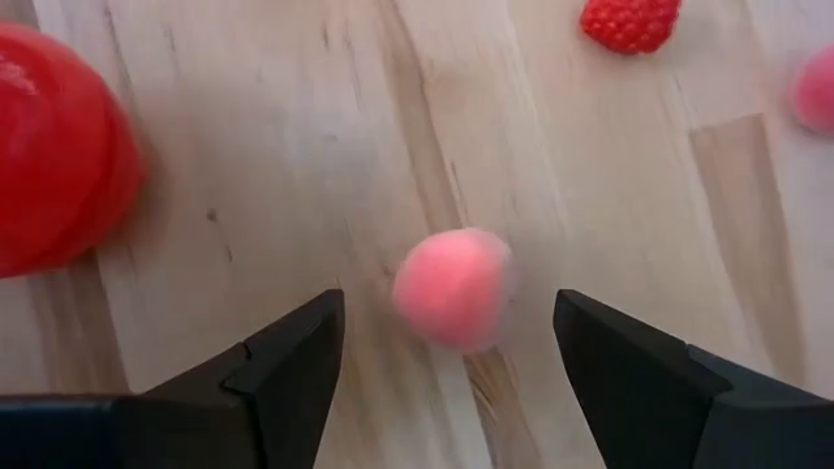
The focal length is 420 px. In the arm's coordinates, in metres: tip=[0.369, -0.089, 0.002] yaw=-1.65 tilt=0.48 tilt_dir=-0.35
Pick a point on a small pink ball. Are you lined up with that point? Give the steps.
Small pink ball: pixel (452, 289)
Spot straight below the gripper: (458, 311)
Offset right in the picture: about -0.003 m
Offset up in the picture: about 0.006 m
Picture right, in the arm's axes = (cos(yaw), sin(yaw)) = (cos(-1.65), sin(-1.65)) = (-0.079, -0.997)
Picture up, in the arm's axes = (-sin(yaw), cos(yaw)) = (0.997, -0.079)
Move = offset right * picture right + offset up * picture up = -0.003 * (-0.079, -0.997) + 0.006 * (0.997, -0.079) = (0.006, 0.003) m
Target = tip + move = (0.369, -0.089) + (0.006, 0.003) = (0.375, -0.086) m
Length of the move = sqrt(0.006^2 + 0.003^2) = 0.007 m
Lined up (within 0.02 m)? 0.007 < 0.02, so yes
